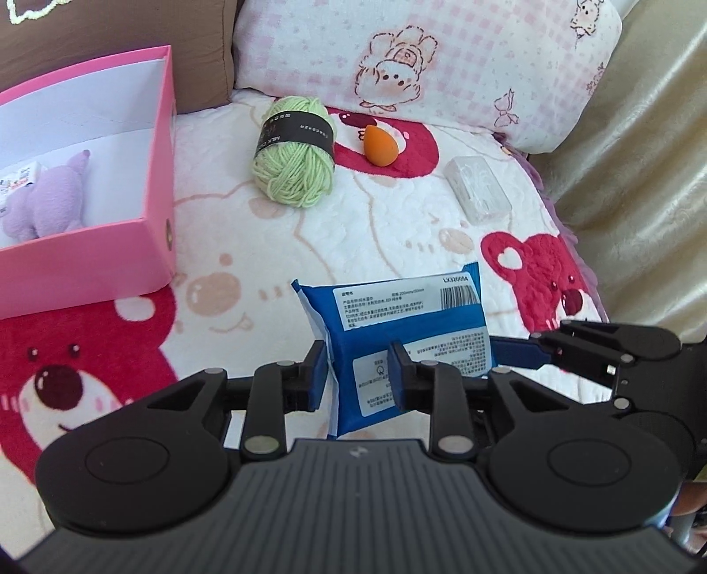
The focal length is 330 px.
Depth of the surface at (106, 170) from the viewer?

0.259 metres.

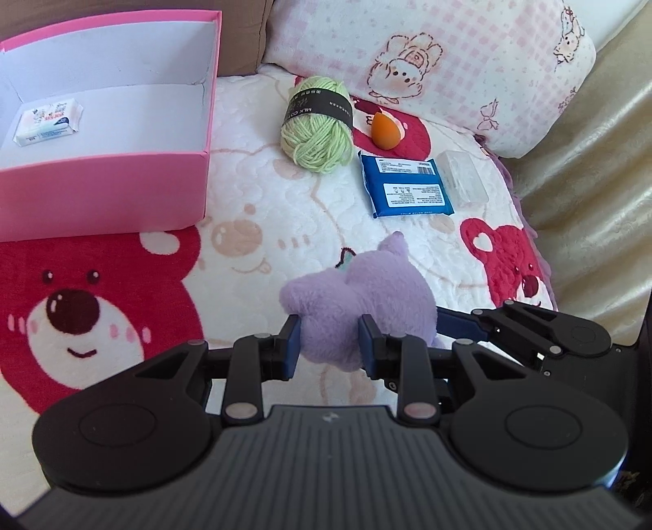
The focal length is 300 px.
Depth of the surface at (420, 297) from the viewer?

0.175 metres.

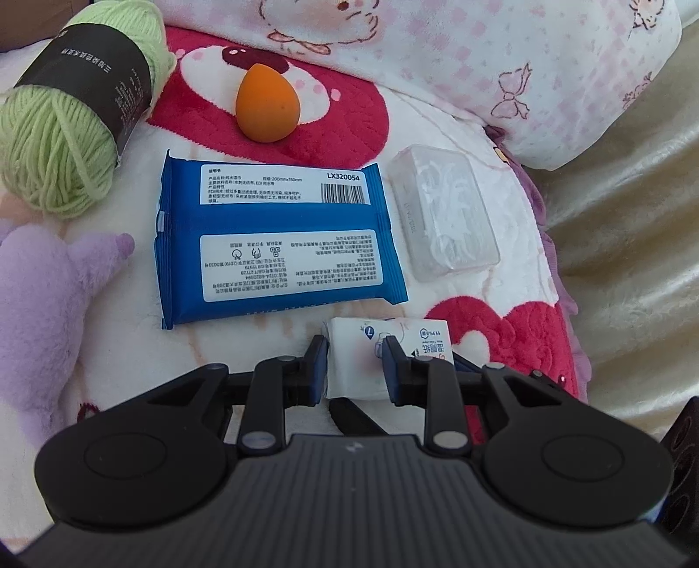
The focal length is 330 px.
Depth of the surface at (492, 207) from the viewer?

0.270 metres.

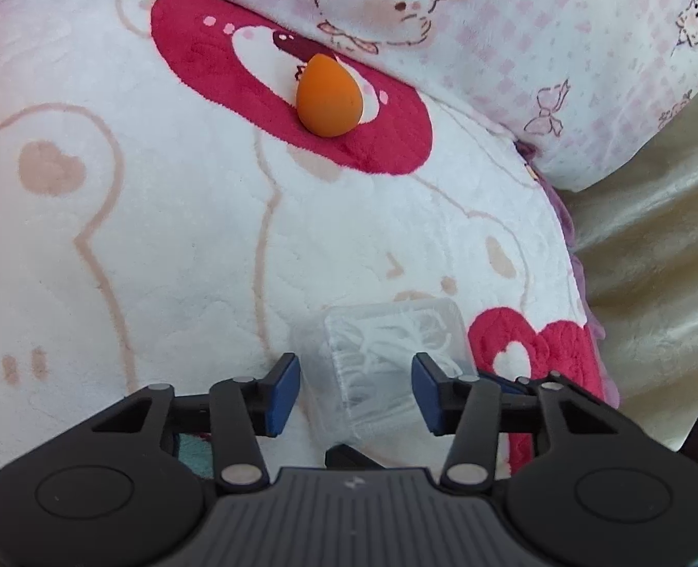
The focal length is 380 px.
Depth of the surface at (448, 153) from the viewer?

0.283 metres.

